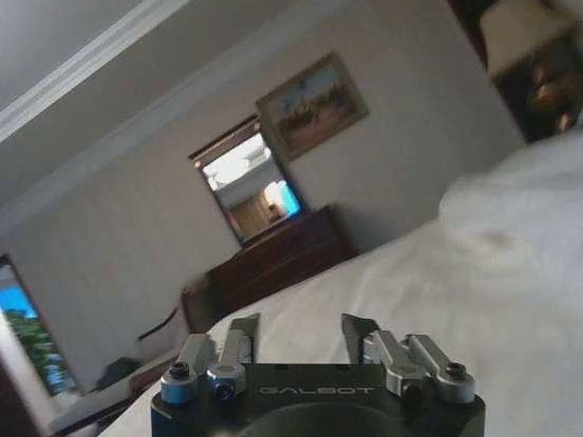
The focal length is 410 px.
Relative to the camera, the point at (138, 148) sits at a depth of 384 cm.
Along the camera's viewing axis, the point at (92, 283) is 401 cm out.
Measured from the camera, the point at (547, 373) is 36 cm away.
Comparing how far the point at (153, 297) and the point at (406, 296) are from the camera, the nearer is the point at (406, 296).
